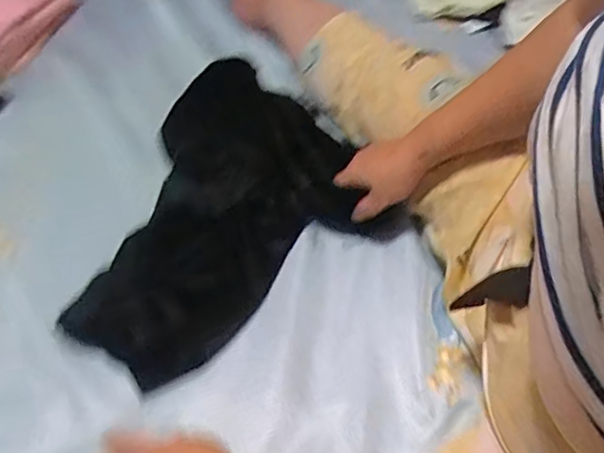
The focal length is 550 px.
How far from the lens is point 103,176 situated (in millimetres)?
1047

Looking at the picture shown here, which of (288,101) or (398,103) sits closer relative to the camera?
(398,103)

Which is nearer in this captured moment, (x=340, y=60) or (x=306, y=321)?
(x=306, y=321)

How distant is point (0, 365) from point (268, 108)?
0.458 m

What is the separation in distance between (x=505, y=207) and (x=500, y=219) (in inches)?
0.51

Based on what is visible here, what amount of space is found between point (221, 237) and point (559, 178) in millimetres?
447

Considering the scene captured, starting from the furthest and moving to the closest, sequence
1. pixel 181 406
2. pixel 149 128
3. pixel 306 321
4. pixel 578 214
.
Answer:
pixel 149 128 → pixel 306 321 → pixel 181 406 → pixel 578 214

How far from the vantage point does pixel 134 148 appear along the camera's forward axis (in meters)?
1.100

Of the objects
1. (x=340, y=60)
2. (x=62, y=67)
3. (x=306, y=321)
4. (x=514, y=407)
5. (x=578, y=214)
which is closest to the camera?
(x=578, y=214)

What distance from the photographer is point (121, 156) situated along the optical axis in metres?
1.076

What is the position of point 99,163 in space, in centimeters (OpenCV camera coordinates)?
(-38.4, -12.0, 102.8)

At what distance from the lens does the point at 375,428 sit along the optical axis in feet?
1.809

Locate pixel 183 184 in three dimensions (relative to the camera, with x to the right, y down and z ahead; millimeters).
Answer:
(-153, -55, 704)

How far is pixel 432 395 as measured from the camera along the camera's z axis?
558 mm

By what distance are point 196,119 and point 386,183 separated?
0.293 meters

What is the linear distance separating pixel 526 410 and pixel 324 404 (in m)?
0.246

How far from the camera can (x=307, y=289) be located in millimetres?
644

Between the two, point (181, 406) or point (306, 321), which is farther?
point (306, 321)

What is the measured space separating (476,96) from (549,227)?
0.283 metres

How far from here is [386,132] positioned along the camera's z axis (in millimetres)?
633

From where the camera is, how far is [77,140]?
3.130ft

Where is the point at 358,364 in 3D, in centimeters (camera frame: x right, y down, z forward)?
(6.1, 15.0, 59.5)

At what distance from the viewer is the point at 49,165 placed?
0.925 meters
